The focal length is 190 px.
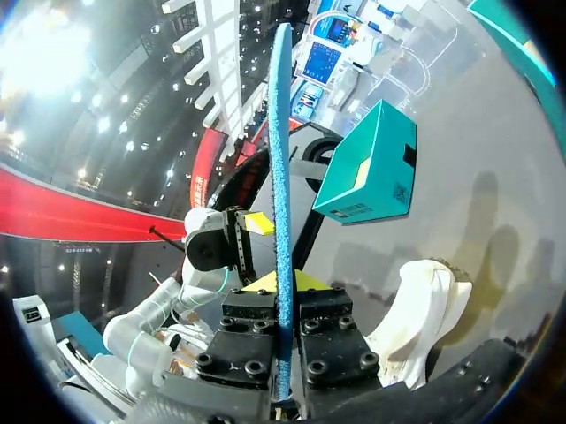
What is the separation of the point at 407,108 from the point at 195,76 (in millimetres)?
6419

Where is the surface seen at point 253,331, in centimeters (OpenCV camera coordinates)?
(-1.4, 5.3, 6.3)

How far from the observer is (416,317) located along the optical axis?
0.15m

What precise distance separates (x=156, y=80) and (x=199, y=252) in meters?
6.14

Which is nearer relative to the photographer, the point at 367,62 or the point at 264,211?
the point at 264,211

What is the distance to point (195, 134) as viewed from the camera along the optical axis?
6090 mm

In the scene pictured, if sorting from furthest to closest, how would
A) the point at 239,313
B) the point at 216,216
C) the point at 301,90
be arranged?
the point at 301,90 → the point at 216,216 → the point at 239,313

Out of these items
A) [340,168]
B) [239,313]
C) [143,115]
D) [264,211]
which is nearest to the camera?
[239,313]

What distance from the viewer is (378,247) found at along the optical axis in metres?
0.43

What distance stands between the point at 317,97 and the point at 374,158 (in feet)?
24.20

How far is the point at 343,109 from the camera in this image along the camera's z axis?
4.78m

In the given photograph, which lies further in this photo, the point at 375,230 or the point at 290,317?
the point at 375,230

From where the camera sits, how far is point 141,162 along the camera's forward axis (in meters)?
4.50

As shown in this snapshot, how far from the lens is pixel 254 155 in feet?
8.70

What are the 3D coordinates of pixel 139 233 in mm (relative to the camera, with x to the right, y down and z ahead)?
(-4983, 1025, 4827)

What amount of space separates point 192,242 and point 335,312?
9.85 inches

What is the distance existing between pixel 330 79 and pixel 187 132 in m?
5.42

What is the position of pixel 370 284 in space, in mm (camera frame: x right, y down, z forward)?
(201, 196, 389)

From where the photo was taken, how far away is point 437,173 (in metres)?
0.31

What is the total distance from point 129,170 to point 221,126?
3.97 meters

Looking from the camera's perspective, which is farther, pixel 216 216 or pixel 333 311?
pixel 216 216

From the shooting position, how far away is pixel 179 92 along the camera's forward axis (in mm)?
4535

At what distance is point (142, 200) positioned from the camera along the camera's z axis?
496.7cm
